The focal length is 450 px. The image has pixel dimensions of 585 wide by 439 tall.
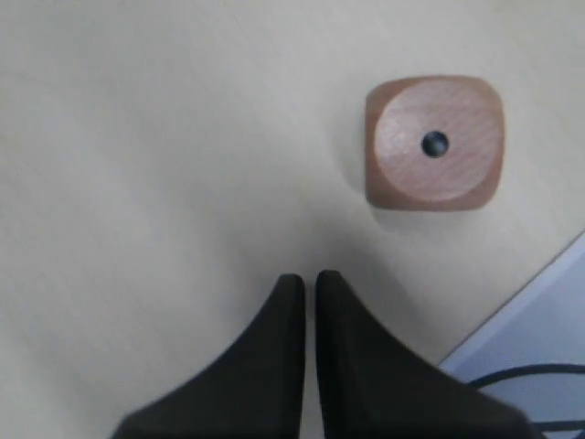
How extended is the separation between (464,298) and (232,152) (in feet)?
0.26

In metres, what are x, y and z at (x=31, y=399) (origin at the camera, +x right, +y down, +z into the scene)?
(-0.083, 0.063, 0.145)

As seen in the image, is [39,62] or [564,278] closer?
[564,278]

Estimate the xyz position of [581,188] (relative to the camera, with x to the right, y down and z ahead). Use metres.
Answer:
(0.077, -0.003, 0.120)

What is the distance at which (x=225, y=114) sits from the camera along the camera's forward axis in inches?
5.26

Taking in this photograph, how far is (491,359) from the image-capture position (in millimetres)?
125

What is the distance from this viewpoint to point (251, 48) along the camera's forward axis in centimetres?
13.2

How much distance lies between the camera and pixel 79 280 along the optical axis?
0.14 meters

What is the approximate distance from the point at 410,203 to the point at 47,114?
114 millimetres

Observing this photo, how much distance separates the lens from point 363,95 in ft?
0.42

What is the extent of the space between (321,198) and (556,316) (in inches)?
2.79

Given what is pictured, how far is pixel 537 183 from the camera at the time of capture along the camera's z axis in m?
0.12

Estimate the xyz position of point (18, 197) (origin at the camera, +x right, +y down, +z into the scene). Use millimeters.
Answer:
(-86, -2, 144)

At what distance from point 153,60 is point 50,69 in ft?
0.11

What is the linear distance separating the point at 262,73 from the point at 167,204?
4.8 centimetres

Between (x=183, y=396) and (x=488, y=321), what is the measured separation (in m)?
0.09

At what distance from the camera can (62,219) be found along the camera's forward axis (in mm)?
142

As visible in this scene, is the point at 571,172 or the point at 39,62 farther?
the point at 39,62

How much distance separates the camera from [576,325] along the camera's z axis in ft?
0.40

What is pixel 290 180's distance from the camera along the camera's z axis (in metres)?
0.13
